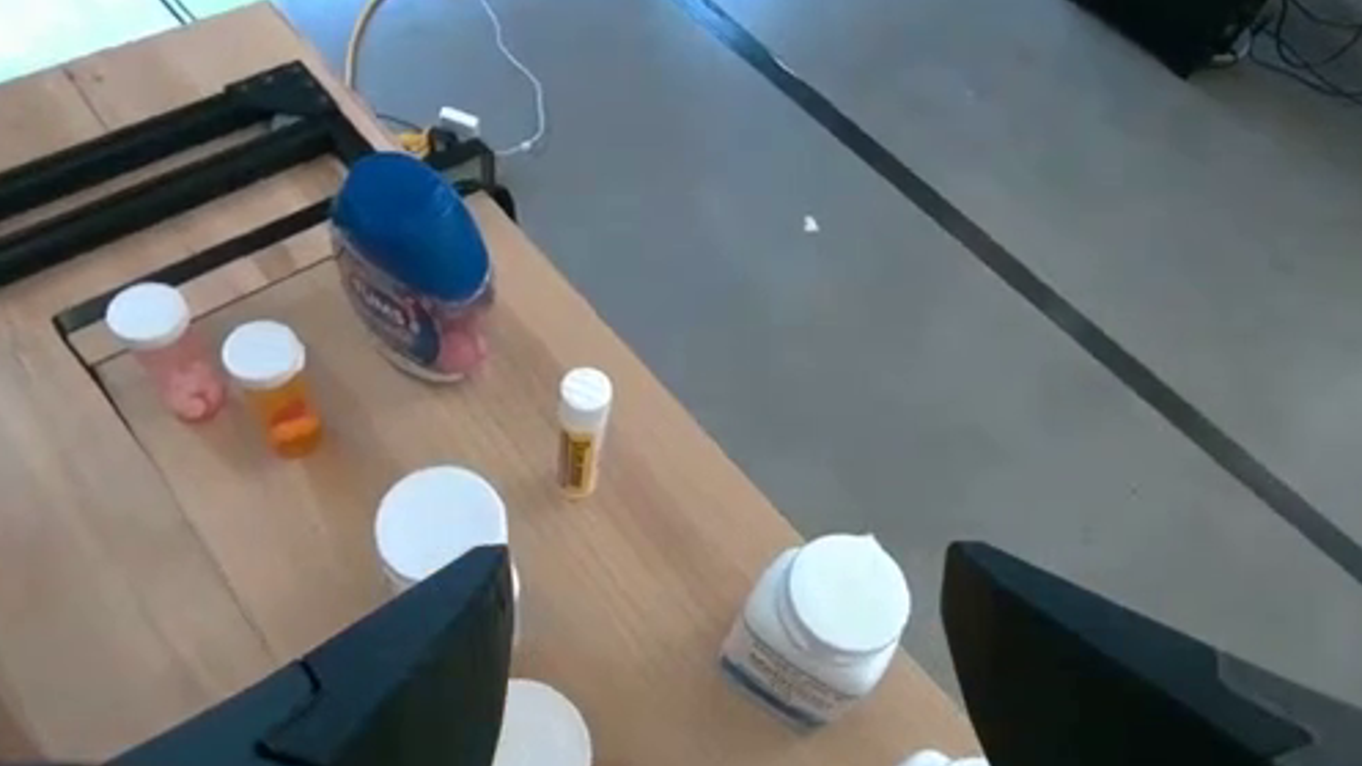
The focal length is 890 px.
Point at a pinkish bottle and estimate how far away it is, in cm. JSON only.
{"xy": [155, 344], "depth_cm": 32.0}
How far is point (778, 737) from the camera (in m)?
0.33
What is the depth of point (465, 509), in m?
0.27
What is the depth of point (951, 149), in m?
2.04
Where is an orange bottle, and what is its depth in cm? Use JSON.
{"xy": [270, 383], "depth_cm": 32.0}
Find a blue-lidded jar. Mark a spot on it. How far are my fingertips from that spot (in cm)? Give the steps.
Where the fingertips would meet: at (743, 575), depth ≈ 10.9 cm
Blue-lidded jar: at (413, 259), depth ≈ 32.3 cm
Forward = object depth − fingertip depth = 32.3 − 10.9 = 21.4 cm
Right of the fingertips ≈ -10.0 cm
Down from the fingertips ≈ -7.9 cm
Total distance = √(forward² + right² + down²) = √(21.4² + (-10.0)² + (-7.9)²) = 24.9 cm
